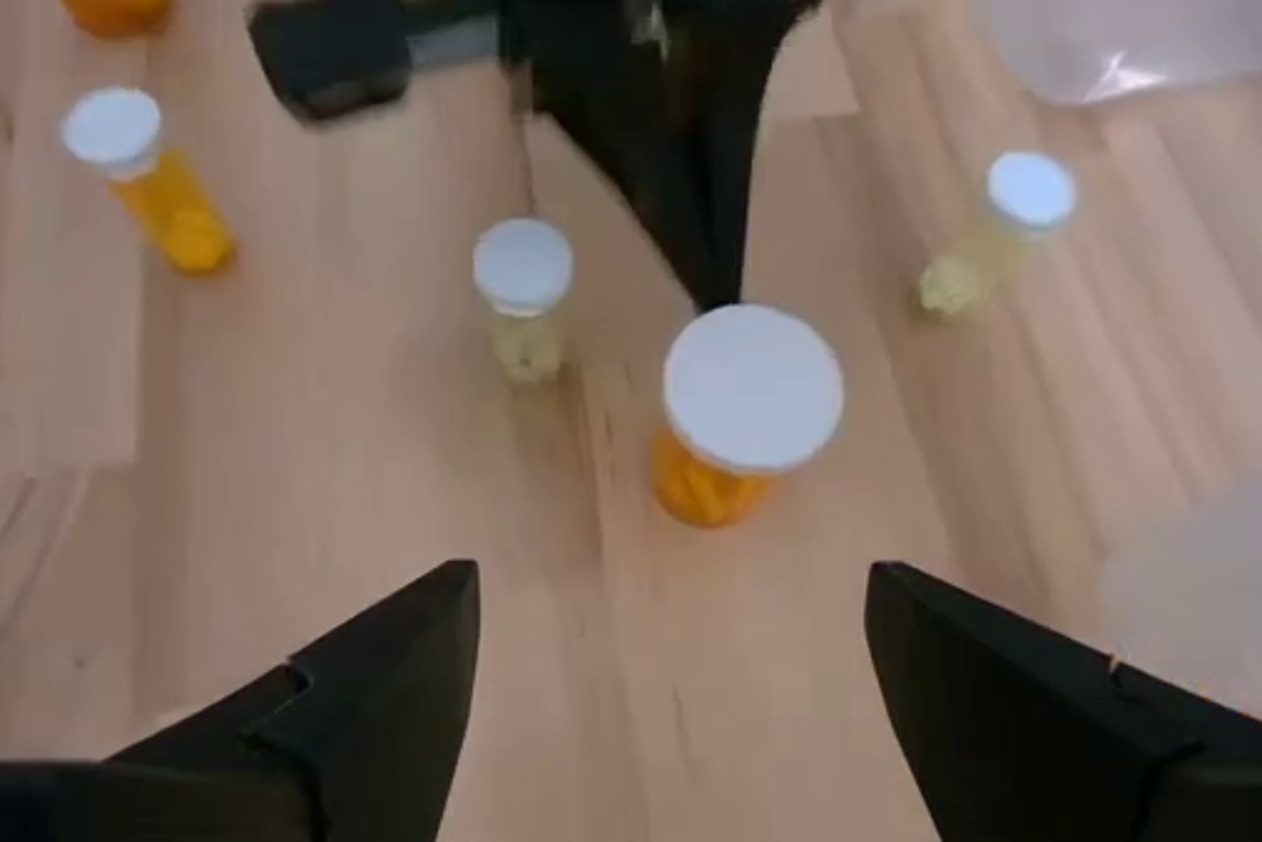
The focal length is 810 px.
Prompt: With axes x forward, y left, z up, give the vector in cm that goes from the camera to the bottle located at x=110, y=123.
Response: (22.2, 13.8, 9.3)

